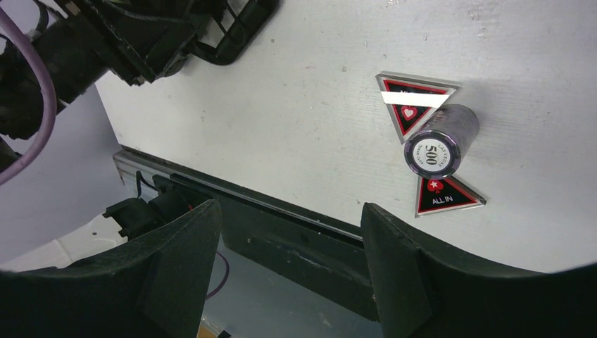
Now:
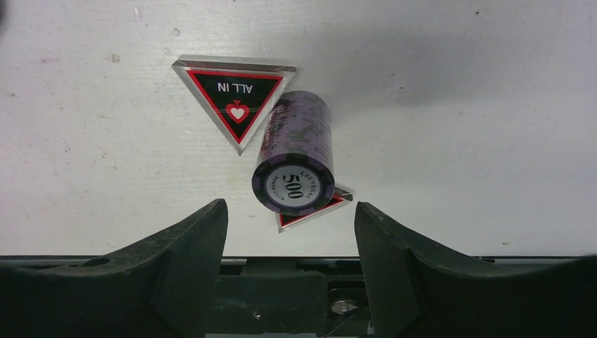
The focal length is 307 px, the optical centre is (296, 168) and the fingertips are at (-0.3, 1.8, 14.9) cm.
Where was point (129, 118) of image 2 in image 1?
[338, 107]
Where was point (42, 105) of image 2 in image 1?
[296, 92]
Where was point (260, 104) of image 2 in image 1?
[425, 109]
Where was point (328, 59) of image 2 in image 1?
[485, 83]
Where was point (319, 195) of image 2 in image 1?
[448, 165]
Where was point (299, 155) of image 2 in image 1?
[440, 132]
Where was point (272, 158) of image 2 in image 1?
[421, 132]
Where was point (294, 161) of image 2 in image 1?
[435, 136]
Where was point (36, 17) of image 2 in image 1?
[314, 44]
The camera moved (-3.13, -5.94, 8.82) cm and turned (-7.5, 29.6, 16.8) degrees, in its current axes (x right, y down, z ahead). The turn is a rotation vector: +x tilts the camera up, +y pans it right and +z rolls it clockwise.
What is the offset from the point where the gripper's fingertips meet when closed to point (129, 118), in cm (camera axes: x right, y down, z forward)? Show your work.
In image 1: (338, 107)
Lens distortion: small
Without the rotation = (338, 107) rotated by (7.5, -29.6, -16.8) degrees = (144, 71)
Disparity in y = 71 - 118 = -47 px
Pixels from centre = 71 - 168 = -97 px
Depth = (focal length * move down - pixels from centre * move ahead) / disparity = (307 * (-5.94) - (-97) * 8.82) / (-47) = (-1823.58 - (-855.54)) / (-47) = -968.04 / (-47) = 20.6 cm
Right of the camera ~ -11.4 cm
Down from the camera ~ -3.4 cm
From the fingertips = (right, down, depth) - fingertips = (-11.4, -3.4, 20.6) - (-0.3, 1.8, 14.9) = (-11.1, -5.2, 5.7) cm
Would the fingertips close on that exact spot? no
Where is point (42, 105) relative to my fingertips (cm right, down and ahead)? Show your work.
In image 1: (296, 92)
Lens distortion: small
Without the rotation = (296, 92) rotated by (7.5, -29.6, -16.8) degrees = (83, 61)
Disparity in y = 61 - 105 = -44 px
Pixels from centre = 61 - 168 = -107 px
Depth = (focal length * move down - pixels from centre * move ahead) / disparity = (307 * (-5.94) - (-107) * 8.82) / (-44) = (-1823.58 - (-943.74)) / (-44) = -879.84 / (-44) = 20.0 cm
Right of the camera ~ -16.8 cm
Down from the camera ~ -4.2 cm
From the fingertips = (right, down, depth) - fingertips = (-16.8, -4.2, 20.0) - (-0.3, 1.8, 14.9) = (-16.5, -6.0, 5.1) cm
Would the fingertips close on that exact spot? no
